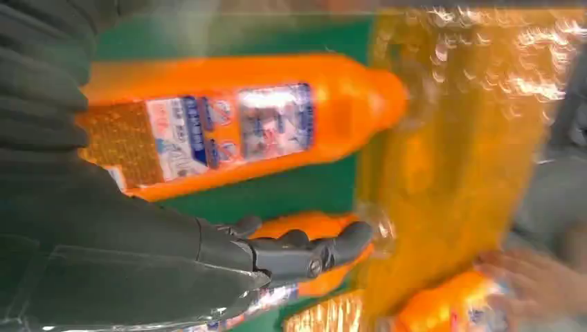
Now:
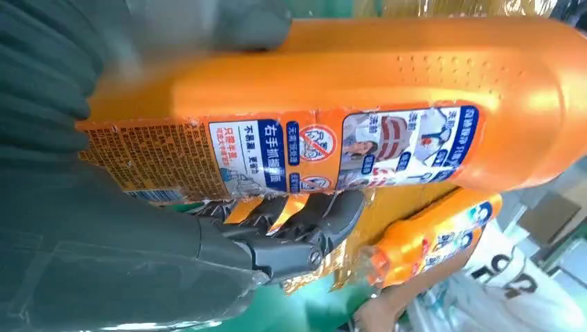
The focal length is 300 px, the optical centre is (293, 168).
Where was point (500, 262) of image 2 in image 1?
out of view
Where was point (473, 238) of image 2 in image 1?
[512, 325]
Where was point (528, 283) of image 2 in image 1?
out of view
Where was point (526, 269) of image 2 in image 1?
out of view
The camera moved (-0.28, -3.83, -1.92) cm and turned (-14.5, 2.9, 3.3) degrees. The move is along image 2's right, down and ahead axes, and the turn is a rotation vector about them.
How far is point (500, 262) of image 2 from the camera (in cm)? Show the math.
Match in image 1: out of view, so can't triangulate
Depth ≈ 72.6 cm
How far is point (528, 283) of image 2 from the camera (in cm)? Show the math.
Match in image 1: out of view, so can't triangulate
Depth ≈ 70.9 cm
